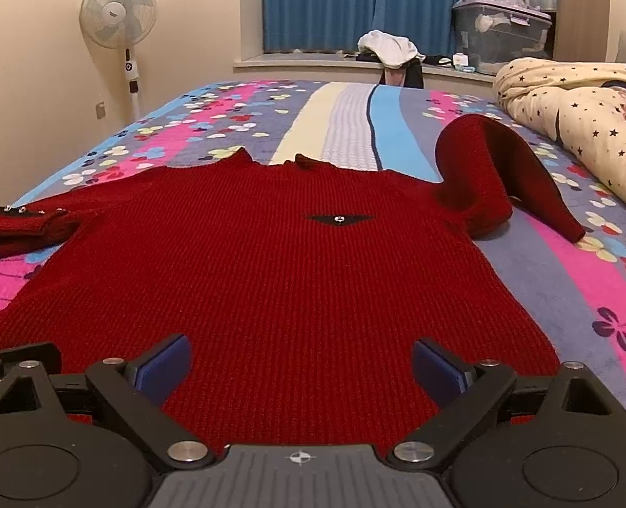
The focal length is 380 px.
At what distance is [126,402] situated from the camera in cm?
6.7

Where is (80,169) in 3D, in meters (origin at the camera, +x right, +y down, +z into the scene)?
(-0.477, -0.174, 0.675)

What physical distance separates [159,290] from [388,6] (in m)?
2.64

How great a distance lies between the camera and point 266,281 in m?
0.36

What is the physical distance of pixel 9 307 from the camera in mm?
287

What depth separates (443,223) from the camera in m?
0.45

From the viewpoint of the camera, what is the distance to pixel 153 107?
2.07 metres

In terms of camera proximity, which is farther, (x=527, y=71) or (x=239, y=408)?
(x=527, y=71)

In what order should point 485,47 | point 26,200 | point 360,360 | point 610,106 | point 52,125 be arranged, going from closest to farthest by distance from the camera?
1. point 360,360
2. point 26,200
3. point 610,106
4. point 52,125
5. point 485,47

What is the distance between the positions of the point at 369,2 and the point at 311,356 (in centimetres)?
269.0

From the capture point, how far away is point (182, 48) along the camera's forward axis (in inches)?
74.87

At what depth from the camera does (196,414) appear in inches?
9.27

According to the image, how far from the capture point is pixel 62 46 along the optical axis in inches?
56.05

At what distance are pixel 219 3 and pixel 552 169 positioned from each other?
1.91 metres

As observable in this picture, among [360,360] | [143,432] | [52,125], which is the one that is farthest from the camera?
[52,125]

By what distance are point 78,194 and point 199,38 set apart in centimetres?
178.8

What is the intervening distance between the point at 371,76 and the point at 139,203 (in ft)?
6.05

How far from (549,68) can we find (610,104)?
0.33 m

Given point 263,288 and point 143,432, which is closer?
point 143,432

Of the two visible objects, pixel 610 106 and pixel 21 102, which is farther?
pixel 21 102

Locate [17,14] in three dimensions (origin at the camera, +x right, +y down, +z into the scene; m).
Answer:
(-1.283, -1.049, 1.046)

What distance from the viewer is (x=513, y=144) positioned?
1.705 ft

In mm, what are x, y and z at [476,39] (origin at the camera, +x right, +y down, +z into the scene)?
(999, -1290, 1912)
